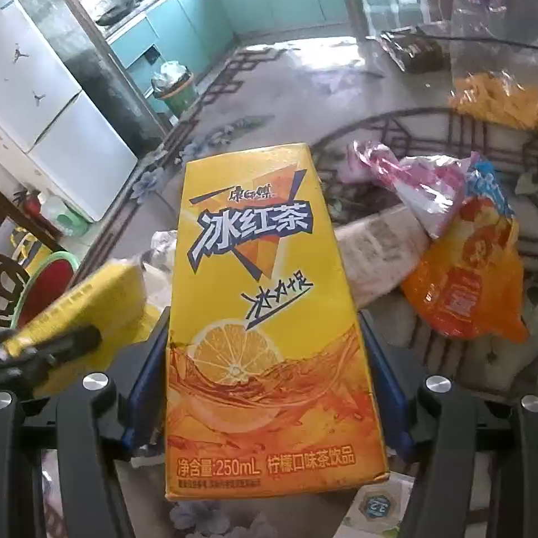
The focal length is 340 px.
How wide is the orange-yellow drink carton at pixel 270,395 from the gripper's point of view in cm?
5.6 centimeters.
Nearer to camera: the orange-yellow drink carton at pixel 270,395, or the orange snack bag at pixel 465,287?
The orange-yellow drink carton.
